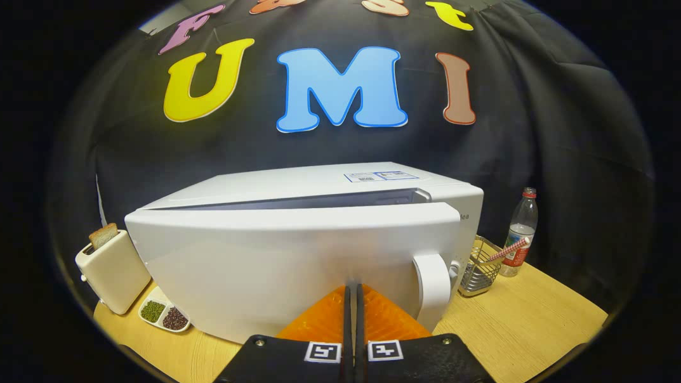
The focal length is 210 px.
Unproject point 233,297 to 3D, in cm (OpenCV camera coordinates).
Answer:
(-9.5, 10.3, 14.0)

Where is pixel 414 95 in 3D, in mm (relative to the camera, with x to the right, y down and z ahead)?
(198, -313, 497)

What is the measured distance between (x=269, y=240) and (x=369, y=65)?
568 millimetres

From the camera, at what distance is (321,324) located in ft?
0.279

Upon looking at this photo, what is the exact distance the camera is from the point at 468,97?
0.502m

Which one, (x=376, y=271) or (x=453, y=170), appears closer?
(x=376, y=271)

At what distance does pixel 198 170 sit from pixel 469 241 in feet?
2.058

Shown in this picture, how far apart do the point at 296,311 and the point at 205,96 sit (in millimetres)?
629

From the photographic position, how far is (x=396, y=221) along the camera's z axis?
12.3 centimetres

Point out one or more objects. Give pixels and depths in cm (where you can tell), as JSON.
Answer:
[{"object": "white microwave", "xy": [322, 197]}, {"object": "wire holder", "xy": [481, 267]}, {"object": "white toaster", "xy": [112, 270]}, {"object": "plastic bottle", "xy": [520, 232], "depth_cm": 27.1}, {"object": "wooden table", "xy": [525, 330]}]

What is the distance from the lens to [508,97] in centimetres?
47.8

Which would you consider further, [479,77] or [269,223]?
[479,77]

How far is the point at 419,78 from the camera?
484 millimetres

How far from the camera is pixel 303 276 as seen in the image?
0.132 meters

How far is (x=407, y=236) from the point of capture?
12.5 cm

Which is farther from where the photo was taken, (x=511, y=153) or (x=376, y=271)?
(x=511, y=153)

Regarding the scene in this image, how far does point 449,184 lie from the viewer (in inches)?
7.45

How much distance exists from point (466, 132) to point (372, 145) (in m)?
0.307
